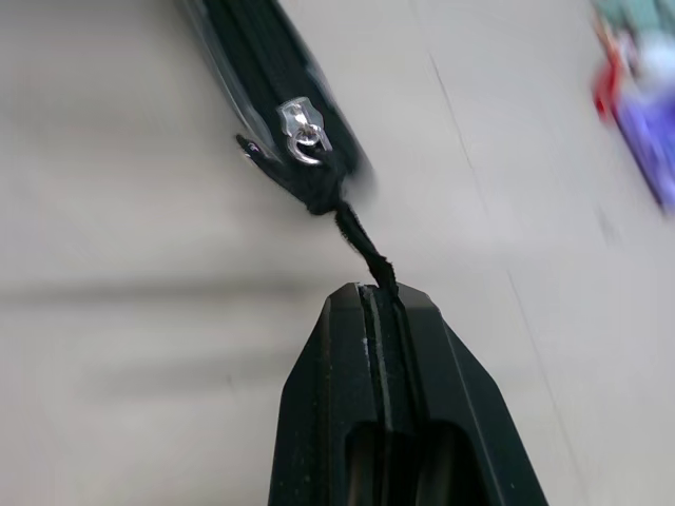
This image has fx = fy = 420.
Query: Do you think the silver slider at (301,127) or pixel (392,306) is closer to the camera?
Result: Pixel (392,306) is in front.
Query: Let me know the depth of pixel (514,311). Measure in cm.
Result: 28.4 cm or so.
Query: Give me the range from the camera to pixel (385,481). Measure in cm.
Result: 6.2 cm.
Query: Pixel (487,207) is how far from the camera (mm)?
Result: Maybe 300 mm.
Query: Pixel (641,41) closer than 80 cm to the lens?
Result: yep
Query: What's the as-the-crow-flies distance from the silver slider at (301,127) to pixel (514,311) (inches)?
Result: I get 8.0 in.
